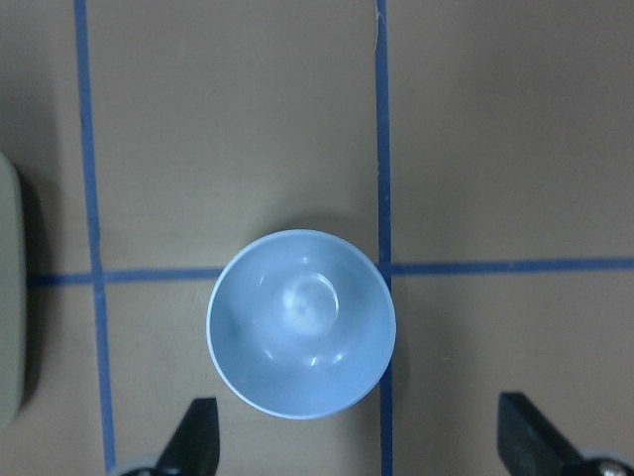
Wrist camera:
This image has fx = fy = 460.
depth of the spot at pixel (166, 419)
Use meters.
0.353
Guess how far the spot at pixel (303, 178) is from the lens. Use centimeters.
33.1
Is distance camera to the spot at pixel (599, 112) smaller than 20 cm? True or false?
False.
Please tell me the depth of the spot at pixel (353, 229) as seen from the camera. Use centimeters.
33.4
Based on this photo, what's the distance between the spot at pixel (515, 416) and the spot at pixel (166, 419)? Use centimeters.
29.6
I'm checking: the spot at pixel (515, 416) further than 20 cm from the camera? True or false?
False.
